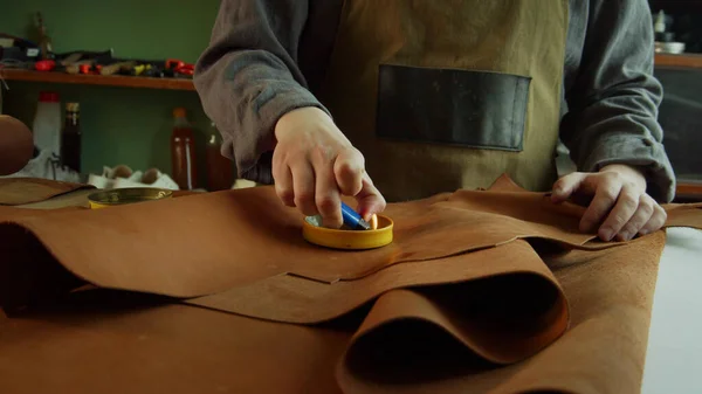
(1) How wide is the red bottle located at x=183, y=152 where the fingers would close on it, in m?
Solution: Around 0.06 metres.
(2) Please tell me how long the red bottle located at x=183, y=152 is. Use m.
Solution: Around 0.21 metres.
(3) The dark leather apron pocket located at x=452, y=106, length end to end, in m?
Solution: Around 0.19 metres.
